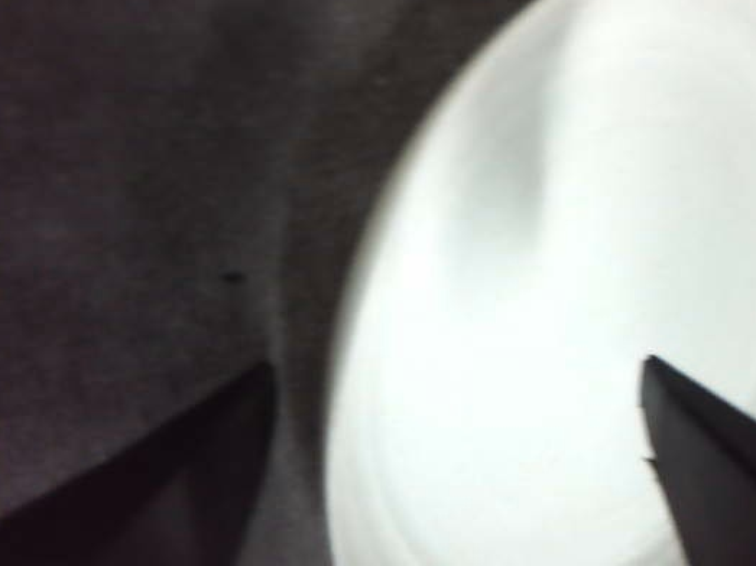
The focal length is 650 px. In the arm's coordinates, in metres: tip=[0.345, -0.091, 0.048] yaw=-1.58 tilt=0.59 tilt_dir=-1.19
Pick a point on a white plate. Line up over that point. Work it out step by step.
White plate: at (662, 169)
Going straight down, the gripper lands at: (406, 341)
Offset right in the picture ≈ 0.081 m
Offset up in the picture ≈ 0.035 m
Picture right, in the arm's axes = (cos(yaw), sin(yaw)) = (cos(-1.58), sin(-1.58)) = (-0.009, -1.000)
Picture up, in the arm's axes = (-sin(yaw), cos(yaw)) = (1.000, -0.009)
Move = offset right × picture right + offset up × picture up = 0.081 × (-0.009, -1.000) + 0.035 × (1.000, -0.009) = (0.034, -0.081) m
Goal = tip + move = (0.345, -0.091) + (0.034, -0.081) = (0.379, -0.172) m
Distance to move = √(0.034² + (-0.081)²) = 0.088 m
Lined up already (within 0.02 m)? 0.088 ≥ 0.02, so no
